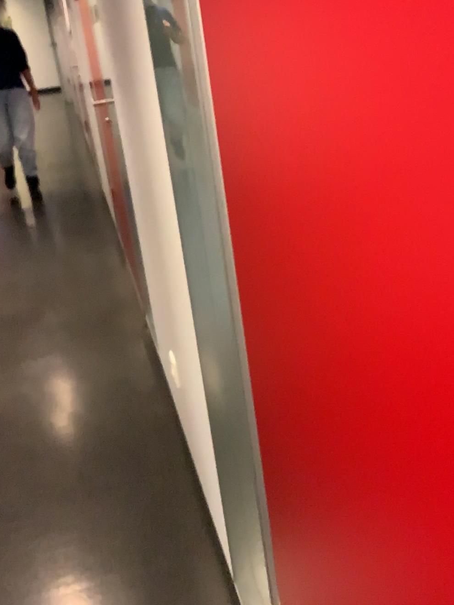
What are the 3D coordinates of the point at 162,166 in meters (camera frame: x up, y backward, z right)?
(0.33, -1.77, -0.16)

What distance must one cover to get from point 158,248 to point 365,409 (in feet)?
5.23

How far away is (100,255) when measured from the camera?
15.5ft

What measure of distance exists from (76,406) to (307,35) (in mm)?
2516

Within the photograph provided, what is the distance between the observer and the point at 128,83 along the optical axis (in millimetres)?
1643

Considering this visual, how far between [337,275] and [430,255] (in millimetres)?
173

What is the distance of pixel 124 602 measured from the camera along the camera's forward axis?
1.93 meters

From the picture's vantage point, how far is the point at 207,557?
6.69ft

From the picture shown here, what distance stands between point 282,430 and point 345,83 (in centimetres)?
53

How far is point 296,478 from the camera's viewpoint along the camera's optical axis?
2.91 feet

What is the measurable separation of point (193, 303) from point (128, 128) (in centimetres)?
55

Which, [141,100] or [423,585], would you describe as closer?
[423,585]

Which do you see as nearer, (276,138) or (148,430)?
(276,138)

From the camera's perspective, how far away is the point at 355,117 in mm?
470

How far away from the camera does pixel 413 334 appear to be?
458 millimetres

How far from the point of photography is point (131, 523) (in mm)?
2207

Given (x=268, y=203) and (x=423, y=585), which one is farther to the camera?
(x=268, y=203)

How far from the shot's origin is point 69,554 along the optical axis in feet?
6.97

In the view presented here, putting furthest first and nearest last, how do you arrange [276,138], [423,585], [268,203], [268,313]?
[268,313] → [268,203] → [276,138] → [423,585]

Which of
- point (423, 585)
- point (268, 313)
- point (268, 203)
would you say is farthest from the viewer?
point (268, 313)

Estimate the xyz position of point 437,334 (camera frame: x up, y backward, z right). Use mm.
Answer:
(-18, -423, 120)

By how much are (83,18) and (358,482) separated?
3.69m

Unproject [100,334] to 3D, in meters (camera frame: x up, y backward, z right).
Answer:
(-0.15, -3.51, -0.59)
